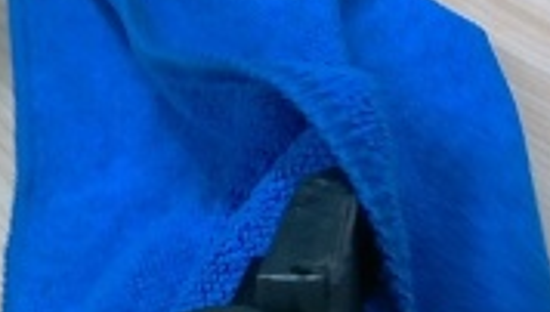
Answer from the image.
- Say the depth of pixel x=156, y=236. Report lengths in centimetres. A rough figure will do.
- Roughly 20 centimetres.
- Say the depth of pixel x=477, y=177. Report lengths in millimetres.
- Depth: 169 millimetres.
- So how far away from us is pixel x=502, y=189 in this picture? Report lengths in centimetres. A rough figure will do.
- Maybe 17 centimetres.
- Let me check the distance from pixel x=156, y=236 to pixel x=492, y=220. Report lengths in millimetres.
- Roughly 93 millimetres.
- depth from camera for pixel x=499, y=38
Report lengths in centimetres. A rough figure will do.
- 21 centimetres from the camera.
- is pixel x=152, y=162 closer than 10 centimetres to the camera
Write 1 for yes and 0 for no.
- 0
